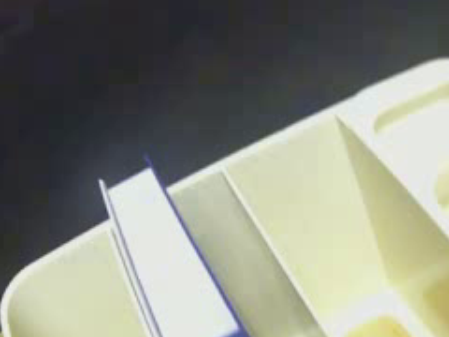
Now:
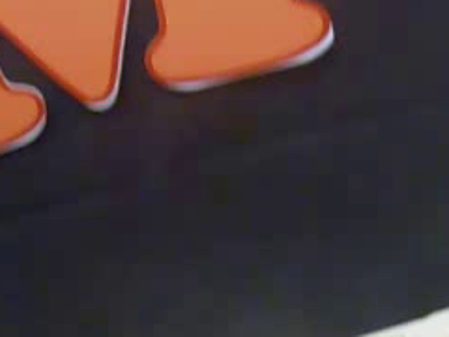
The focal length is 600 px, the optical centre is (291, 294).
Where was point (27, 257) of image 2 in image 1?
out of view
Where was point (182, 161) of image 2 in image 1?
[51, 1]
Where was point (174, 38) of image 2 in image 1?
out of view
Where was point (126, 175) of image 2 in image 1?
out of view
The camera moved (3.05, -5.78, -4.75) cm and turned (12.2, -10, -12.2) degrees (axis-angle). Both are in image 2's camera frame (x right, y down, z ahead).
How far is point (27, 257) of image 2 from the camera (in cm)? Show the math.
Match in image 1: out of view, so can't triangulate
Depth ≈ 51.8 cm
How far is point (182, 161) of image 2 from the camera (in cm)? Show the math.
Match in image 1: (51, 1)
Lens distortion: too large to triangulate
Depth ≈ 48.0 cm
